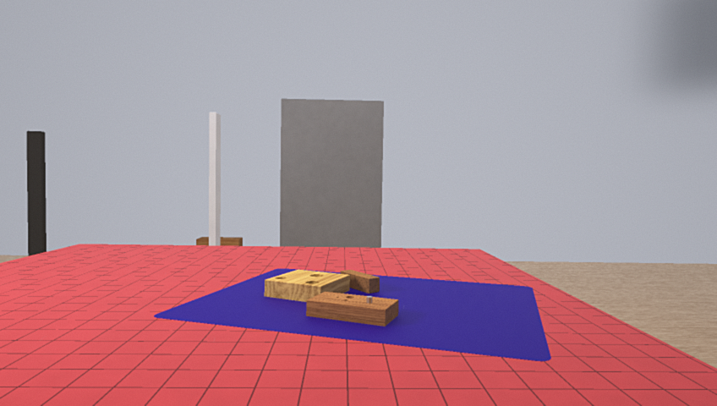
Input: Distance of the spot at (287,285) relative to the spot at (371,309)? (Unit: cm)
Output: 18
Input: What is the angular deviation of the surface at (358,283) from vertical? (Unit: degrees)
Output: 0
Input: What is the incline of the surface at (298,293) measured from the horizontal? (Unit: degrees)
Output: 90
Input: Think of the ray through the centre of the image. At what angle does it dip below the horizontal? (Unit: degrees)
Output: 3
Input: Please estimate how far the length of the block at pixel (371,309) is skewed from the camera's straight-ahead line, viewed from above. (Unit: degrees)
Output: 68
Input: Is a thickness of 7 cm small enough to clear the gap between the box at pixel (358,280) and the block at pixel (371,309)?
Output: Yep
